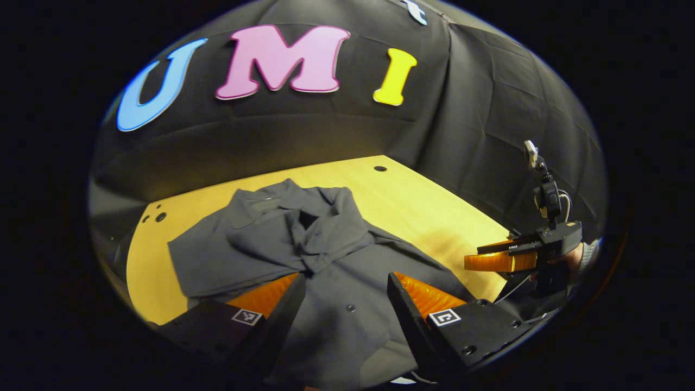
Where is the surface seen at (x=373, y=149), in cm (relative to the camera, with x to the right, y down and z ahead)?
(12.0, -25.2, 73.0)

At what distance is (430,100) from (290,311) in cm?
87.0

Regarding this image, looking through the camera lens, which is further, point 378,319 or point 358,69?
point 358,69

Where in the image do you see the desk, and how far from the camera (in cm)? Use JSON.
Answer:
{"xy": [434, 216], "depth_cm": 43.5}

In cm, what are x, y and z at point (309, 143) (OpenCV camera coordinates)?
(-12.9, -22.3, 56.7)

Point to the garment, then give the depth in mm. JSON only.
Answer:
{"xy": [304, 254], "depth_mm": 251}

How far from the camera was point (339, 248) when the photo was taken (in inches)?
11.18

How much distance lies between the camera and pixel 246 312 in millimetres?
60

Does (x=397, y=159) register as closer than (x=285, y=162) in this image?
No

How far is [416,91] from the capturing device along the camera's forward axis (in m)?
0.565

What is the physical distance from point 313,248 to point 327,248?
2.5 centimetres

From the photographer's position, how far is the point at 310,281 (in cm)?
24.7

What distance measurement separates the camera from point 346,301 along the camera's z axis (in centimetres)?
22.1

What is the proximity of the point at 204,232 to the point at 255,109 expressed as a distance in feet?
1.295

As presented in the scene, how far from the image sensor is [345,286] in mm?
244

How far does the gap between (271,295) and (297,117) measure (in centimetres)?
53.3

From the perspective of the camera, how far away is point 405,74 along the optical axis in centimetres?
48.4

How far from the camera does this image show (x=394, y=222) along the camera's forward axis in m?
0.405

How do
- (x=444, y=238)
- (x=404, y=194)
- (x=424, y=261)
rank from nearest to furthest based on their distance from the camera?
(x=424, y=261) < (x=444, y=238) < (x=404, y=194)
